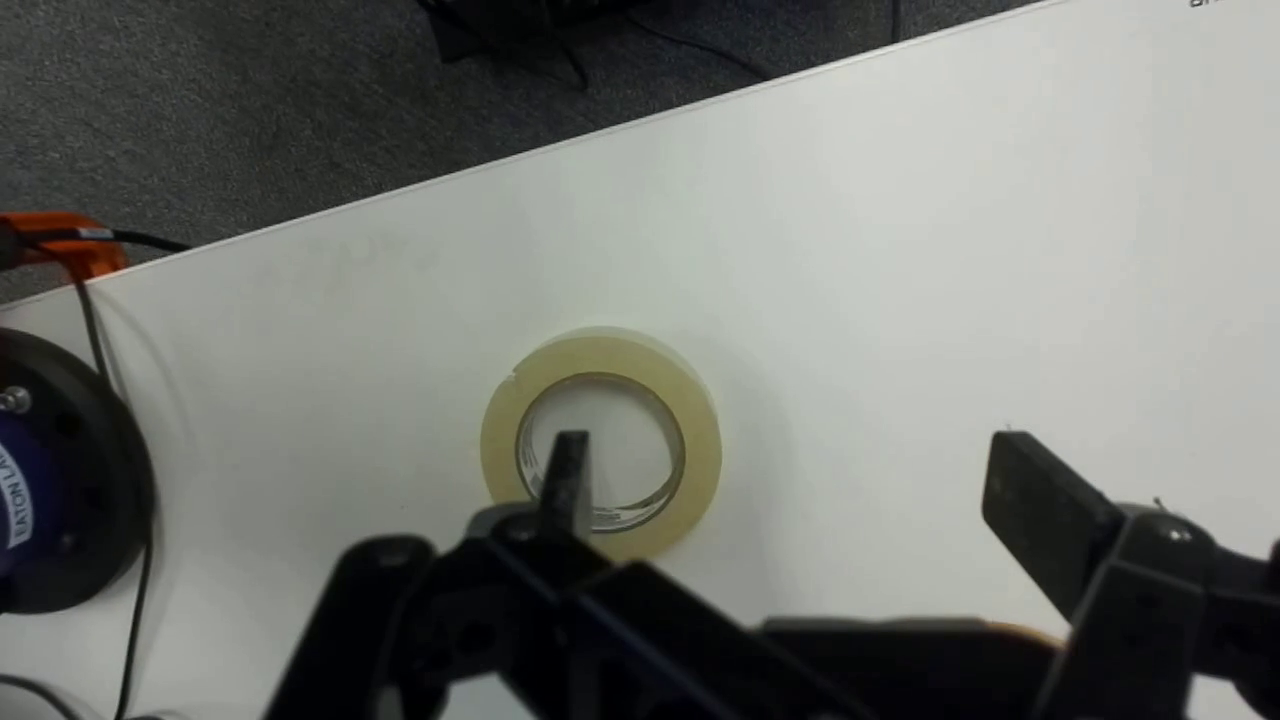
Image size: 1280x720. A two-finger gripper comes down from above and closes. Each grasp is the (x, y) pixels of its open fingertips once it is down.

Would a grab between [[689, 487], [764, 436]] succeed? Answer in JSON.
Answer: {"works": false, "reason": "finger_hits_object"}

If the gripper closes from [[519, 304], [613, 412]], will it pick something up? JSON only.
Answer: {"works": true}

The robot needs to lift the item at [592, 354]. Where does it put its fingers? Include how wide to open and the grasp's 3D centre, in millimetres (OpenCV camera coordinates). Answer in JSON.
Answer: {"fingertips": [[654, 444], [740, 471]], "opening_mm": 45, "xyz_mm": [28, 48, 367]}

